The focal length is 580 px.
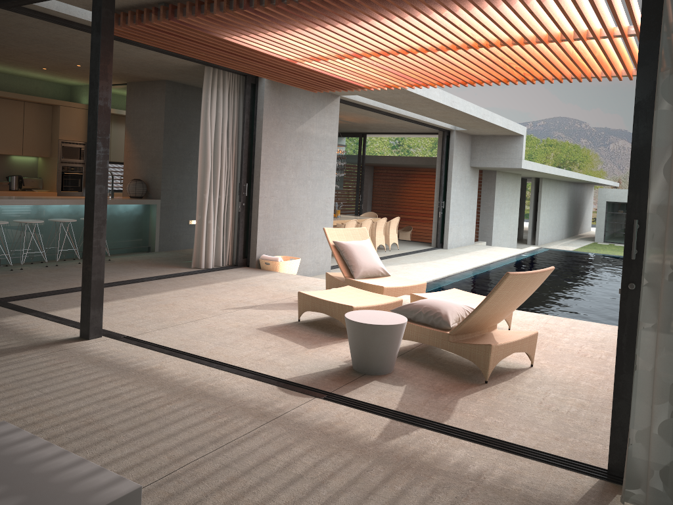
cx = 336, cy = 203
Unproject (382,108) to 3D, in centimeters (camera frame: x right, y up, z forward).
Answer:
(96, 199, 1218)

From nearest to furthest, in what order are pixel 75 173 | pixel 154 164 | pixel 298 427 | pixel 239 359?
pixel 298 427 → pixel 239 359 → pixel 154 164 → pixel 75 173

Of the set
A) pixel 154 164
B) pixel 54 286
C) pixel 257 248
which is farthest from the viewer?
pixel 154 164

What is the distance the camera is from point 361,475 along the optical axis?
2.75 metres

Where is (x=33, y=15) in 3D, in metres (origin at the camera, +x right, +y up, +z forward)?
(-3.11, 1.93, 5.97)

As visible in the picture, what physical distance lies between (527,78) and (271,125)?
3.87 m

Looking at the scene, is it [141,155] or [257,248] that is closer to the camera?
[257,248]

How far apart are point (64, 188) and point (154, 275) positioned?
163 inches

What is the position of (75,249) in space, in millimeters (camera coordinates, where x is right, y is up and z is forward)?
(-3978, -699, 8865)

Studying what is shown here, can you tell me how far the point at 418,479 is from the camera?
273 cm

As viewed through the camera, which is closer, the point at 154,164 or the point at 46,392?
the point at 46,392

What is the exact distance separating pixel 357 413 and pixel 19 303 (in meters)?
4.09

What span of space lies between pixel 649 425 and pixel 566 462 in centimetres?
62

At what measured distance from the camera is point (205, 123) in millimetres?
8414

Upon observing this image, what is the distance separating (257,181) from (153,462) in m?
6.34

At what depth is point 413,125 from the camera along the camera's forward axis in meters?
15.3

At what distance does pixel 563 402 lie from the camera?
12.8 ft

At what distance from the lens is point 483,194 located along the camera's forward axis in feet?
64.5

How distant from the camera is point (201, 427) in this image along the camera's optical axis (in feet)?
10.4

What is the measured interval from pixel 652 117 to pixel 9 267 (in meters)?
7.80

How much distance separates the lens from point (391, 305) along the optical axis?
554 cm

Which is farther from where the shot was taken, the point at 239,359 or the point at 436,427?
the point at 239,359

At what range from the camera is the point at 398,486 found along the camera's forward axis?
2663mm
